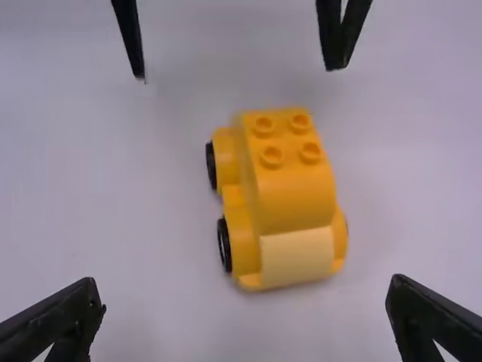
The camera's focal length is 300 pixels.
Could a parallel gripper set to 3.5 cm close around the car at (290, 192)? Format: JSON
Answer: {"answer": false}
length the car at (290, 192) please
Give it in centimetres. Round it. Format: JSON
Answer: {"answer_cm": 8}
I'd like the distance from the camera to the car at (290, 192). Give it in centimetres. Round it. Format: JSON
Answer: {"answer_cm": 12}
